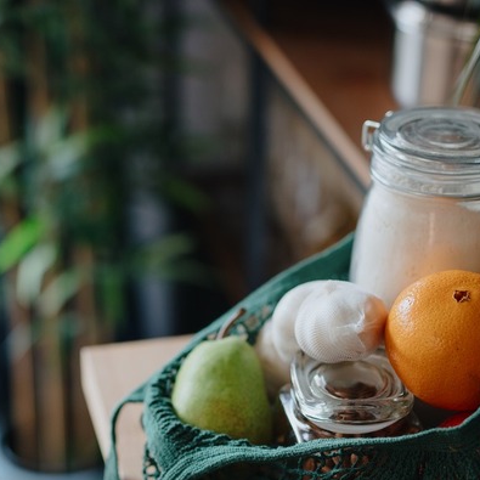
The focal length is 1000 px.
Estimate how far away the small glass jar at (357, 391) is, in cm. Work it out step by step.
Opposite edges: (279, 399), (408, 390)
Actual size: about 9.7 cm
Apparent size = sqrt((408 - 279)^2 + (399 - 390)^2) = 129 px
Distance = focal length * actual size / apparent size = 1000 * 9.7 / 129 = 75.2 cm
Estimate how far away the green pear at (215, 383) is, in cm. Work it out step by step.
Opposite edges: (232, 335), (232, 439)
Actual size: about 8.2 cm
Apparent size = 439 - 335 = 104 px
Distance = focal length * actual size / apparent size = 1000 * 8.2 / 104 = 78.8 cm
